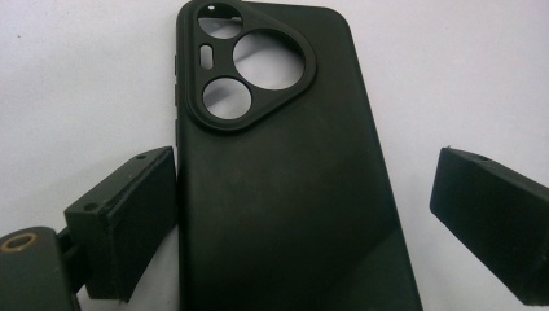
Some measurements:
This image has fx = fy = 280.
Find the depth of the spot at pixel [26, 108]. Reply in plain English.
10.1 centimetres.
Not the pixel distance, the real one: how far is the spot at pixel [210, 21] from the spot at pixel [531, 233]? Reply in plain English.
I'd say 13.3 centimetres.
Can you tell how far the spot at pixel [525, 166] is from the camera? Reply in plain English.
Somewhere near 13.7 centimetres.
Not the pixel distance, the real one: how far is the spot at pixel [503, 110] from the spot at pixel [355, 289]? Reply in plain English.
The distance is about 12.8 centimetres.
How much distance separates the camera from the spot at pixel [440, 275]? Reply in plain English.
The camera is 11.0 centimetres from the spot at pixel [440, 275].
